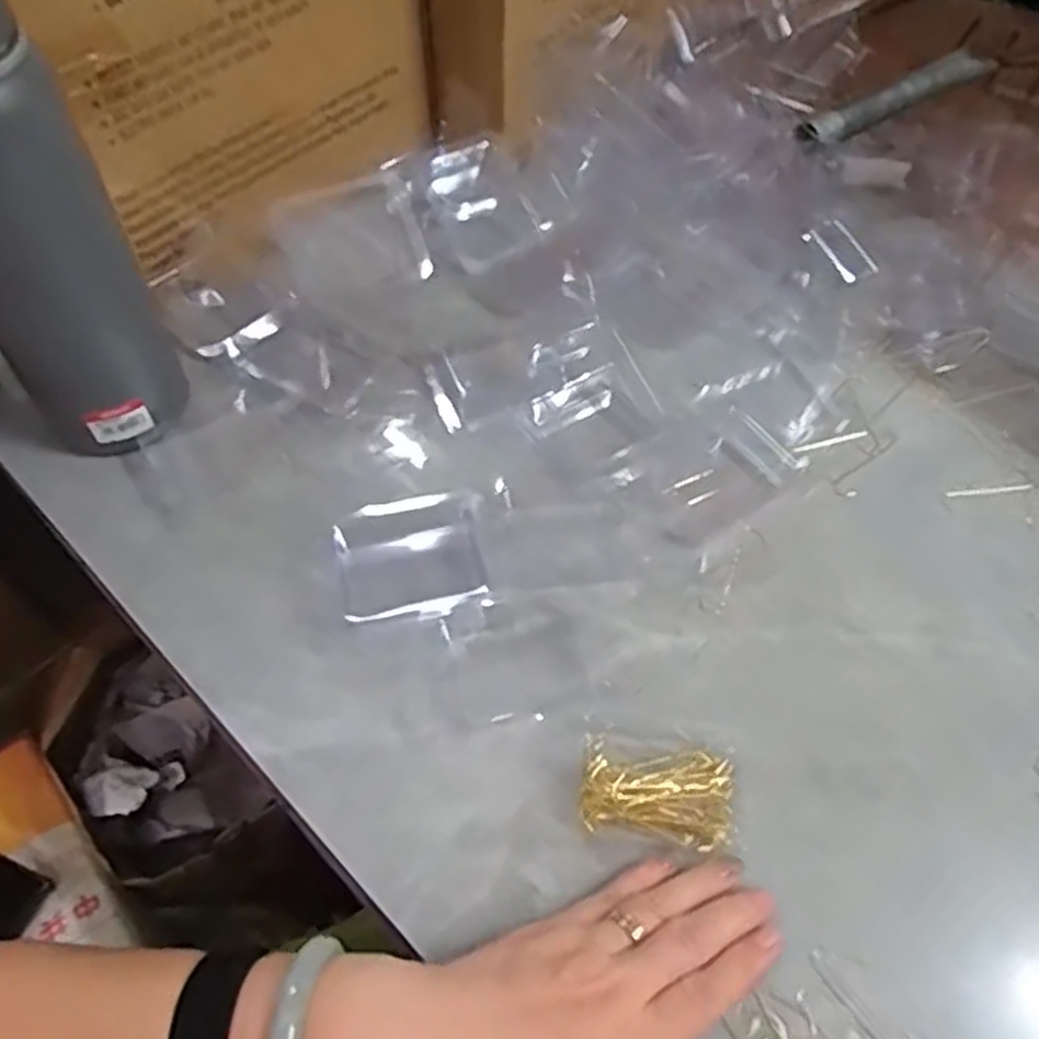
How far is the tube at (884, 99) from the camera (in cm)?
63.5
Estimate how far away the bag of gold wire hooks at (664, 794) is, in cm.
39.8
